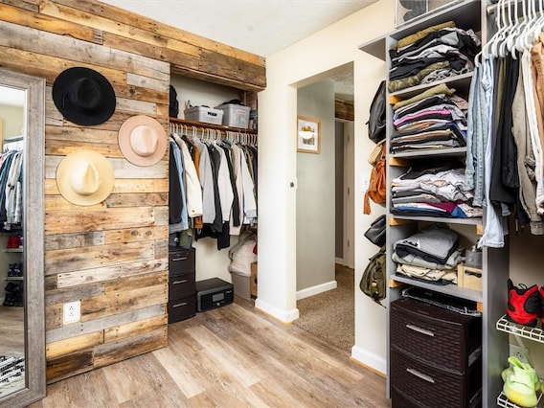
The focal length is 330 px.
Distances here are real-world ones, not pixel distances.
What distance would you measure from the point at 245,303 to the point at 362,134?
84.0 inches

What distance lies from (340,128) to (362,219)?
2.91 m

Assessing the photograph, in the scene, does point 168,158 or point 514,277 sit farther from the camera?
point 168,158

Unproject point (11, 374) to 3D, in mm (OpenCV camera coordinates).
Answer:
(-1468, 958, 1895)

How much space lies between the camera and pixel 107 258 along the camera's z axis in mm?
2264

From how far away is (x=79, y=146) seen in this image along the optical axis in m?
2.15

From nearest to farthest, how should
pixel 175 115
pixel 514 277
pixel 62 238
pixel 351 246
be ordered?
pixel 514 277, pixel 62 238, pixel 175 115, pixel 351 246

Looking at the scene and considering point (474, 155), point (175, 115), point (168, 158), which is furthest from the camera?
point (175, 115)

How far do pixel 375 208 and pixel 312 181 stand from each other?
1557 millimetres

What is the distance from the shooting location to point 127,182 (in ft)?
7.67

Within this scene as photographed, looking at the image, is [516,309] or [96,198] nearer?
[516,309]

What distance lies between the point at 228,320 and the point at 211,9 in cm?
253

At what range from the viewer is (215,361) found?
90.2 inches

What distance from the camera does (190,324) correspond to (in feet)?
9.62

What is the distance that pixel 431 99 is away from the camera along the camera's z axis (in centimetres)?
152

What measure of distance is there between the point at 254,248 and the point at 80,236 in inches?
68.4

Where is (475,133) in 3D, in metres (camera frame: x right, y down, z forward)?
(0.85, -0.29, 1.34)

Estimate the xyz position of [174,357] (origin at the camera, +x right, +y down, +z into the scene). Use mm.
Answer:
(-691, 1097, 2359)

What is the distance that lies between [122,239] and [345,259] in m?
3.37

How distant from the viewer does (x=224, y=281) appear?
3591 millimetres

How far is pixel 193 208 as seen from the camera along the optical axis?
109 inches

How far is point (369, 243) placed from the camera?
87.1 inches

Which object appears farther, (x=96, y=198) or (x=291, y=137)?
(x=291, y=137)
